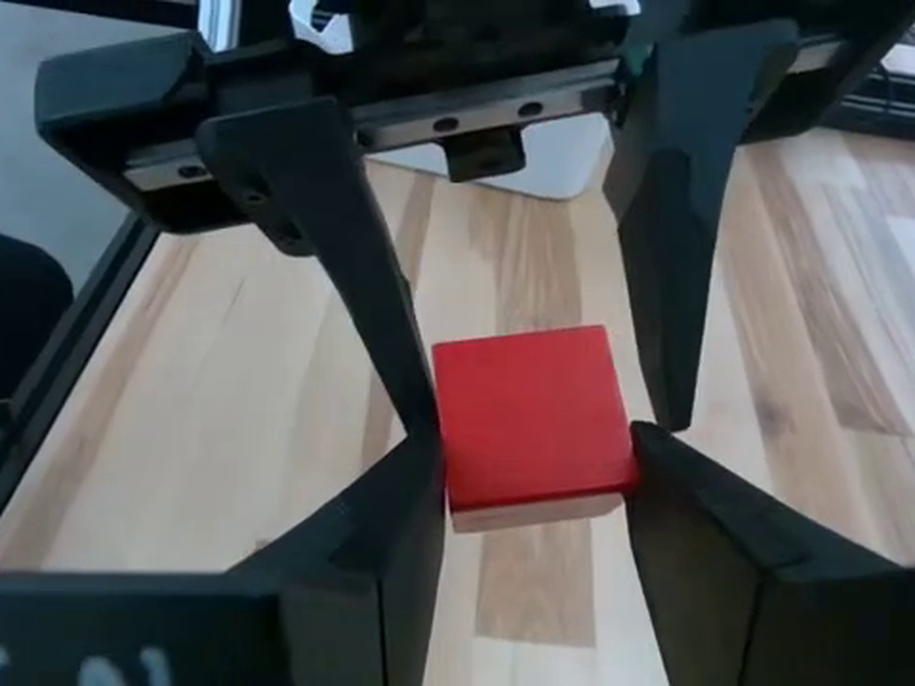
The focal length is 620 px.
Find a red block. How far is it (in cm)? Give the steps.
Pixel: (540, 460)
Edges: (443, 438), (627, 417)
Apparent size = sqrt((627 - 443)^2 + (438 - 417)^2) = 185 px
Real size ≈ 3.1 cm
Depth = focal length * real size / apparent size = 620 * 3.1 / 185 = 10.4 cm
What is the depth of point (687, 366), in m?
0.12
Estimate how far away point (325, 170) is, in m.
0.12
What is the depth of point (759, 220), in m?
0.41
